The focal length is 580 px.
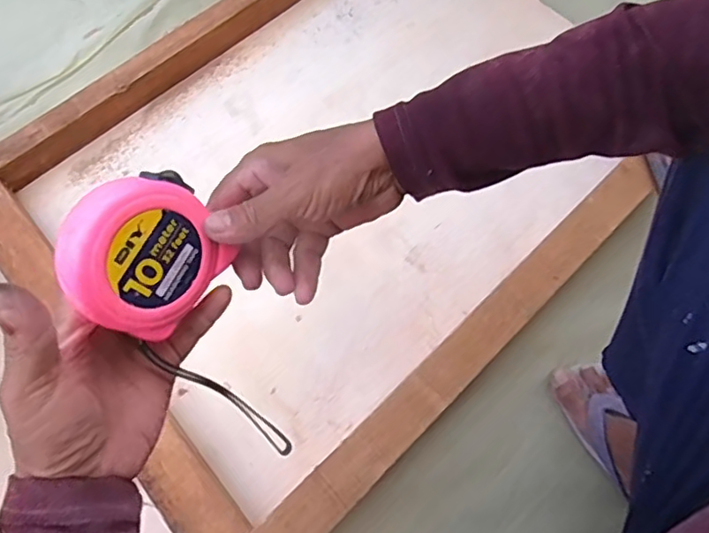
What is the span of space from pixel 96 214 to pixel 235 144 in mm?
500

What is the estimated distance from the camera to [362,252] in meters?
0.73

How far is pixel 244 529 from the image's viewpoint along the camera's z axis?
0.59m

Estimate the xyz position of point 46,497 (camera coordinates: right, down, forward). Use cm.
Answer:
(-15.2, 11.1, 30.5)

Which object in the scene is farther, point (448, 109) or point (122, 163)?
point (122, 163)

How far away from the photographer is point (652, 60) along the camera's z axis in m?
0.29

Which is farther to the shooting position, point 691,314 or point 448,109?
point 691,314

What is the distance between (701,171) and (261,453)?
49.9cm

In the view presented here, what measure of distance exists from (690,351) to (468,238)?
0.36 m

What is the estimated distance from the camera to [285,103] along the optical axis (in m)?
0.79

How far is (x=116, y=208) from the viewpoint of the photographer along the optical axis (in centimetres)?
30.0

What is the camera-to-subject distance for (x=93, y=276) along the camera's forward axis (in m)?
0.30

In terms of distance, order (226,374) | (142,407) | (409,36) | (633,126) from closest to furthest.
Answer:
(633,126), (142,407), (226,374), (409,36)

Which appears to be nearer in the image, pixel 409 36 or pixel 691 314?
pixel 691 314

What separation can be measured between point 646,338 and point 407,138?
0.822 feet

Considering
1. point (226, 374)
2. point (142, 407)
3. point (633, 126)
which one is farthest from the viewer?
point (226, 374)

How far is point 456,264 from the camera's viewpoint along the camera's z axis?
0.72m

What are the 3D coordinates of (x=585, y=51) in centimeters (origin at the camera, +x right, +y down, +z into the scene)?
(12.5, -11.7, 30.3)

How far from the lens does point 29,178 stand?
0.74m

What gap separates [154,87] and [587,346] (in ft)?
2.11

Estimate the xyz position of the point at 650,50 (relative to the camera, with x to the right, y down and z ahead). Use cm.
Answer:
(15.3, -11.2, 28.9)

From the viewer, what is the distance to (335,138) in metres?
0.34

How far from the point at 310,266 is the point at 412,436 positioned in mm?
303
